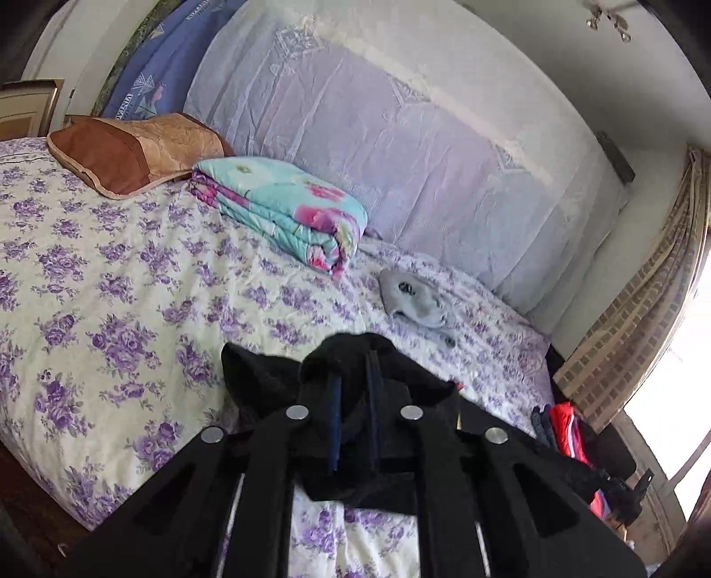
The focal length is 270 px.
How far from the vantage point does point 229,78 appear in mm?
694

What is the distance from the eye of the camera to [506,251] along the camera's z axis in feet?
3.091

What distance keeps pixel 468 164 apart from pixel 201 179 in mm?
876

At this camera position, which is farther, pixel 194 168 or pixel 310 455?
pixel 194 168

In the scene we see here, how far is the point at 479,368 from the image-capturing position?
0.714 m

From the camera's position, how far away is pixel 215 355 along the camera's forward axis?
0.261m

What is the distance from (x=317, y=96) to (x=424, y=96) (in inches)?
14.87

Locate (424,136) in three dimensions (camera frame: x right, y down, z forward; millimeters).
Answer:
(253, -554, 833)

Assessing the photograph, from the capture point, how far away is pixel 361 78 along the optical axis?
2.399 feet

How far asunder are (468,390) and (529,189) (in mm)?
830

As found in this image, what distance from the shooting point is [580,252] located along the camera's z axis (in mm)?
968

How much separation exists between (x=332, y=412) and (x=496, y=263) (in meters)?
1.063

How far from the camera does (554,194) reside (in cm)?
86.5

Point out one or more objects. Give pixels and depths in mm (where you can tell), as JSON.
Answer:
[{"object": "folded quilt", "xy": [285, 208], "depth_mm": 570}, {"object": "floral bedspread", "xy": [110, 275]}]

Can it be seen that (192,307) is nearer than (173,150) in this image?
Yes

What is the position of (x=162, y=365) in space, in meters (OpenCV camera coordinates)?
(-0.182, 0.070, 0.209)

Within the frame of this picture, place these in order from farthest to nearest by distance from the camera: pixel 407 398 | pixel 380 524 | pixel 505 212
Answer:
pixel 505 212 → pixel 380 524 → pixel 407 398

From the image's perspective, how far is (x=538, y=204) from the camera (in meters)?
0.880
